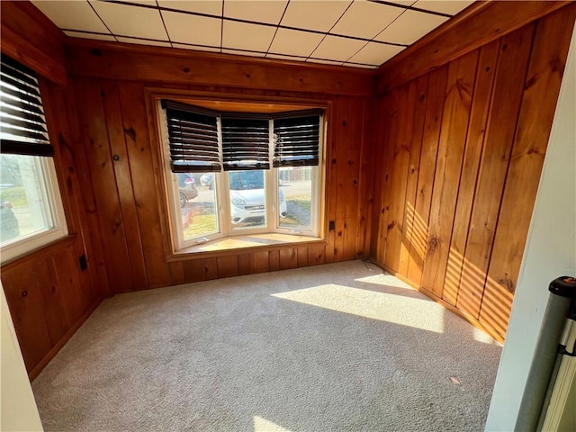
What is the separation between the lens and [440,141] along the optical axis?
201 cm

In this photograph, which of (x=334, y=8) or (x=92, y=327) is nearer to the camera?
(x=334, y=8)

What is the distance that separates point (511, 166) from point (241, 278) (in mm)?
2377

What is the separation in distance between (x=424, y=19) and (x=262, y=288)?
2.46 m

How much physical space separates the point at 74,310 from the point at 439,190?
301 centimetres

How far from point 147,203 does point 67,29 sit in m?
1.32

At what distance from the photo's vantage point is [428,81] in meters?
2.07

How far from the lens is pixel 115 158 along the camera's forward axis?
2105 mm

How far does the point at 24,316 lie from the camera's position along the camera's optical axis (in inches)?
55.6

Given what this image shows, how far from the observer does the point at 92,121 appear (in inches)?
79.1

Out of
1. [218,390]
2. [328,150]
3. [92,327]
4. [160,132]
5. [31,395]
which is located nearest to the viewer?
[31,395]

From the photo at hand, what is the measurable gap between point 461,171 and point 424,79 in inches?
34.6

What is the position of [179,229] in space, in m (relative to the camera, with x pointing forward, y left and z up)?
(2.52, 1.11, -0.13)

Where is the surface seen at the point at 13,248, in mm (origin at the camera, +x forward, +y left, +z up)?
(1405, 1568, -187)

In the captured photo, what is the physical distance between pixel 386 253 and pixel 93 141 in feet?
9.78

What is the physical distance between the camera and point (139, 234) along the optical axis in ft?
7.50

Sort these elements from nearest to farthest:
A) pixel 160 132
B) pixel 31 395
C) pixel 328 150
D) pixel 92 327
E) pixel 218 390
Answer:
pixel 31 395, pixel 218 390, pixel 92 327, pixel 160 132, pixel 328 150

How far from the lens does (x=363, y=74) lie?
2.55 meters

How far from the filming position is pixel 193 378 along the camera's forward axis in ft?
4.64

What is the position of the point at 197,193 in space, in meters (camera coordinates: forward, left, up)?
(2.62, 0.96, 0.23)

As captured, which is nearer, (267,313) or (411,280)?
(267,313)

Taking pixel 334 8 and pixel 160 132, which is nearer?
pixel 334 8

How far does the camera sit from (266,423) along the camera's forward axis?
1.17 metres
